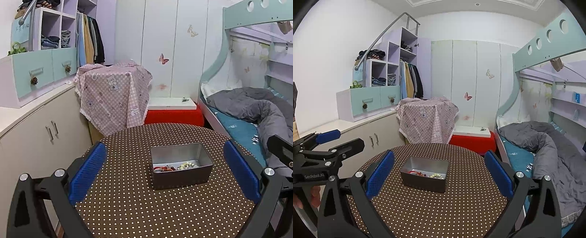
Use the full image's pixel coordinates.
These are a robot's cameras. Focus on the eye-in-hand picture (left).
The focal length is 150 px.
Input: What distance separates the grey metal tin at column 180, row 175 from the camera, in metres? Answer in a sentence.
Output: The depth of the grey metal tin at column 180, row 175 is 0.314 metres.
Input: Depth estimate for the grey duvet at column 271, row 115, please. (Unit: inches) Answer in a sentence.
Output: In this image, the depth of the grey duvet at column 271, row 115 is roughly 31.7 inches.
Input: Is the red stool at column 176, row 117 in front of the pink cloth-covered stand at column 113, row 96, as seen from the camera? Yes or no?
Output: No.
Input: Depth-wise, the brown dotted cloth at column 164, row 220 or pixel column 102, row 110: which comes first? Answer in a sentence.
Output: Measured from the camera, the closer of the brown dotted cloth at column 164, row 220 and pixel column 102, row 110 is the brown dotted cloth at column 164, row 220.
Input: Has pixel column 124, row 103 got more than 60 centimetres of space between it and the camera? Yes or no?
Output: Yes.
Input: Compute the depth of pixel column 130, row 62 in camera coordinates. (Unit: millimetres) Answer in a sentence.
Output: The camera is separated from pixel column 130, row 62 by 1618 millimetres.
